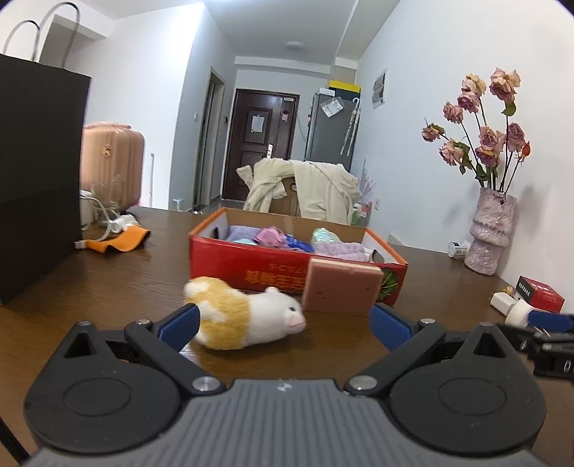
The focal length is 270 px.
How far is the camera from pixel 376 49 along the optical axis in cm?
219.9

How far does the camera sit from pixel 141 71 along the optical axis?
2300 mm

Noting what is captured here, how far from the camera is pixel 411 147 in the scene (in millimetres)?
1420

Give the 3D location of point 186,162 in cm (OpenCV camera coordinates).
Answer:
(-124.3, -96.2, 309.5)

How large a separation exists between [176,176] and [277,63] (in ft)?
9.11

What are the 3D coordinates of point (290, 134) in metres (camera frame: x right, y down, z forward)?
(0.080, -1.889, 4.577)

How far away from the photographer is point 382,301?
393 mm

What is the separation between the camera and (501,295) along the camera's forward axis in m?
0.41

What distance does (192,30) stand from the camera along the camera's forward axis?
7.152ft

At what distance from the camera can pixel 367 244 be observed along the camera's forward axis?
1.853 ft

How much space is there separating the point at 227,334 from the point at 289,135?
4.77 m

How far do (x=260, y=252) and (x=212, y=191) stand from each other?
4.36 metres

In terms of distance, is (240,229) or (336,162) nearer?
(240,229)

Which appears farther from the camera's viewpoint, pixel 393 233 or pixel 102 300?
pixel 393 233

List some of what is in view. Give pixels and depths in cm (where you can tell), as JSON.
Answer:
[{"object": "red cardboard box", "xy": [251, 268], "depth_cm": 37.9}, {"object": "tall black paper bag", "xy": [36, 180]}, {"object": "white round puff", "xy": [517, 313]}, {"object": "orange cloth", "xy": [122, 241], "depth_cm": 45.6}, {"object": "pink sponge block", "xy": [341, 286], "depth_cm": 34.6}, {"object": "red carton", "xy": [542, 293]}]

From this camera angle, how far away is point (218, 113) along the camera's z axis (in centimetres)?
388.9

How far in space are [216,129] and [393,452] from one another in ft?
14.67
